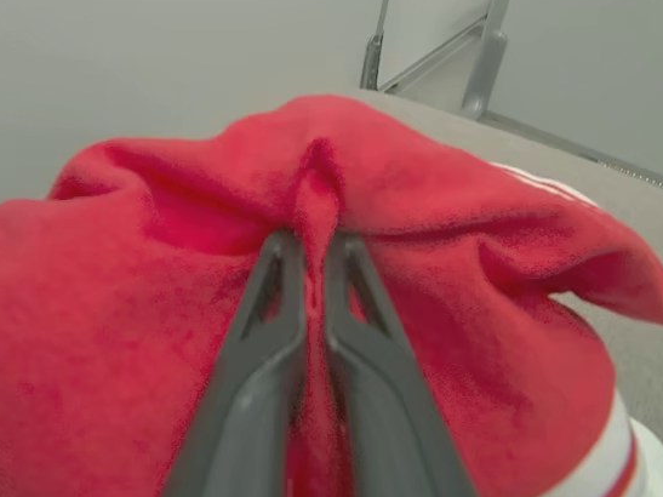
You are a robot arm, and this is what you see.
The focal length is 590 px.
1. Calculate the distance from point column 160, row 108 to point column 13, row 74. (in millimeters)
Roughly 196 millimeters.
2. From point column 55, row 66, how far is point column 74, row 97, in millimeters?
Roughly 43 millimeters.
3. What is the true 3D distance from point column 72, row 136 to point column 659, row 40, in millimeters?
Roughly 797 millimeters.
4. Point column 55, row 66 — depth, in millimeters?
Roughly 579 millimeters.
